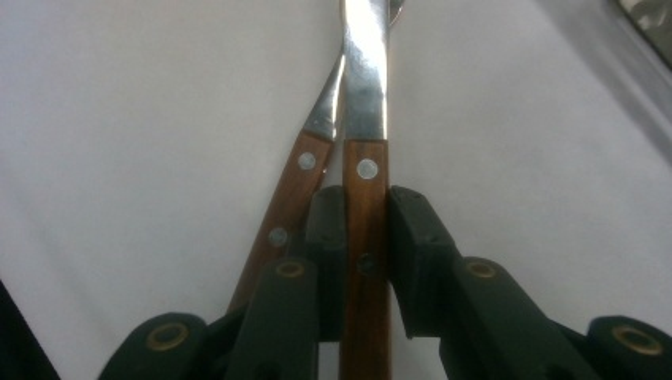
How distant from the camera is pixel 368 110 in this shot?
0.305 feet

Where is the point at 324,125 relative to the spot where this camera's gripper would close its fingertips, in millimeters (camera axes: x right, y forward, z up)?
(-13, 14, 30)

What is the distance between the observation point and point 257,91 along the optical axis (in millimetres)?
130

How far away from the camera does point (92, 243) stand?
121mm

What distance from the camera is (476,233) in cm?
12.5

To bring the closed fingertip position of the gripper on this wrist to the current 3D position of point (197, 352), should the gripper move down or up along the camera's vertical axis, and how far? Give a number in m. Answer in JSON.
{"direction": "down", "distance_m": 0.018}

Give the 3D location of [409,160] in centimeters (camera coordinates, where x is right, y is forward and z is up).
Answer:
(2.8, 12.8, 1.1)

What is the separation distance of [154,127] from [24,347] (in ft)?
0.284

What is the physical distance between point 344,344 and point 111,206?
97 millimetres

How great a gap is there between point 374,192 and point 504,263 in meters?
0.068

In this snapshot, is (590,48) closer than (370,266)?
No

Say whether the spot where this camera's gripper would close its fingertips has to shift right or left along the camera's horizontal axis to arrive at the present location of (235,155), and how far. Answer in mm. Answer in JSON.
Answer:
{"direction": "left", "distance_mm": 46}

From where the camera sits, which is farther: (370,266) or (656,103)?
(656,103)

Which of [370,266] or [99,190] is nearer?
[370,266]

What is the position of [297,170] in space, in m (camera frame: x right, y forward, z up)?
(-0.012, 0.107, 0.006)

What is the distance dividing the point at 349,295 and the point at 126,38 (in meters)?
0.127

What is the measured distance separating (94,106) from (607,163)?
194 mm

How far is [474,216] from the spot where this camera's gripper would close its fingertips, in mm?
44

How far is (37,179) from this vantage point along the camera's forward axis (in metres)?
0.123

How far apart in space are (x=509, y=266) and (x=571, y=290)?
24 millimetres

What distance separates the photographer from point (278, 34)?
5.25 inches

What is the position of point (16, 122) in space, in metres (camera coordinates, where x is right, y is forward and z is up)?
(-0.117, 0.126, 0.025)

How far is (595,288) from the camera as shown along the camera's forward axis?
123 millimetres

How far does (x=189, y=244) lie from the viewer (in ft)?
0.400

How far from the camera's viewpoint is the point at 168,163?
12.5cm
